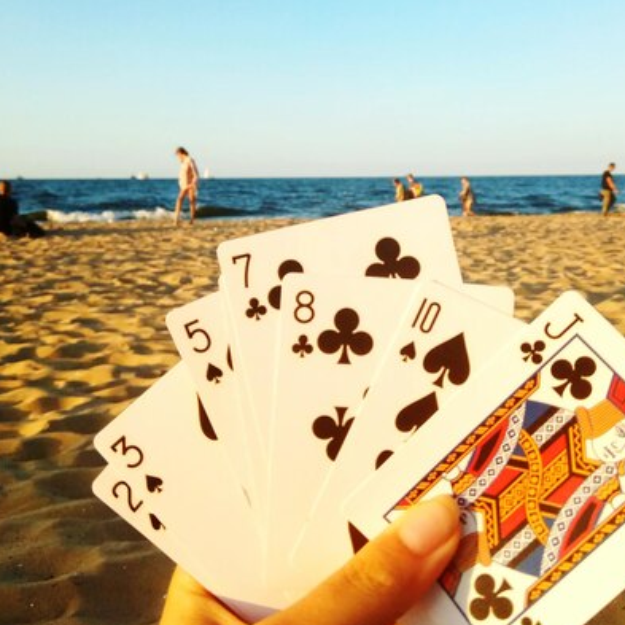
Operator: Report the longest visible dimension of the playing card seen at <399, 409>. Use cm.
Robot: Best guess, 8.8 centimeters.
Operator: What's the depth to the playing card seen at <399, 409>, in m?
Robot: Close to 0.185 meters.
